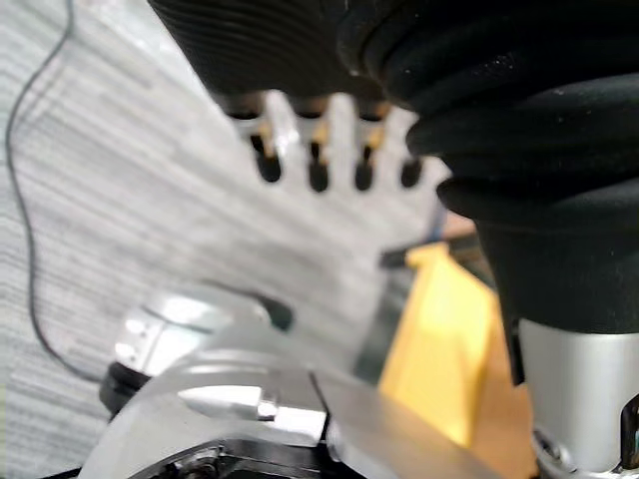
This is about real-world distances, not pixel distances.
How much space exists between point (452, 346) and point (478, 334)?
0.061 meters

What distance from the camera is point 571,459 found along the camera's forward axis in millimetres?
83

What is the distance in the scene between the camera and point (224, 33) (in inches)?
2.72

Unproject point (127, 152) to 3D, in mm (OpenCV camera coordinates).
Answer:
(-335, -161, 501)

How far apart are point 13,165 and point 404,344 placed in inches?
25.32

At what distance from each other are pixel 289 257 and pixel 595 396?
0.548m

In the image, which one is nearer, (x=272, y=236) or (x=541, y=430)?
(x=541, y=430)

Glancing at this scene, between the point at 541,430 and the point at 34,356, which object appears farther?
the point at 34,356

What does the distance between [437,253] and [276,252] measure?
0.297 metres

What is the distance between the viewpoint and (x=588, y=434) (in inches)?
3.06

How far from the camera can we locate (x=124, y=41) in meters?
0.516

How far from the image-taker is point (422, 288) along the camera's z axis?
0.512 m

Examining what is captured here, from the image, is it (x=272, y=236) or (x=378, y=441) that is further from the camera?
(x=272, y=236)

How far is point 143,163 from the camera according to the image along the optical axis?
1.668 feet

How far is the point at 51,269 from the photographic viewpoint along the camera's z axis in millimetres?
437

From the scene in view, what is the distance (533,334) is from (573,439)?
39 millimetres

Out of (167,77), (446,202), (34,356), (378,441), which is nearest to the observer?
(446,202)

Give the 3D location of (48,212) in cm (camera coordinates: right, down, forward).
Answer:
(-41.6, -5.6, 44.5)

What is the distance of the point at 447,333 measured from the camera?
1.622 feet

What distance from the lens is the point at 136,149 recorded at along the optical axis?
50.6 centimetres

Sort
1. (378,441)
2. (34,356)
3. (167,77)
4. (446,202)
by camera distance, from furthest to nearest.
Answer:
(167,77)
(34,356)
(378,441)
(446,202)

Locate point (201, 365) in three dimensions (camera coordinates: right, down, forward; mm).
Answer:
(-53, 48, 126)

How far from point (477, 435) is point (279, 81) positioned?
56.1 centimetres
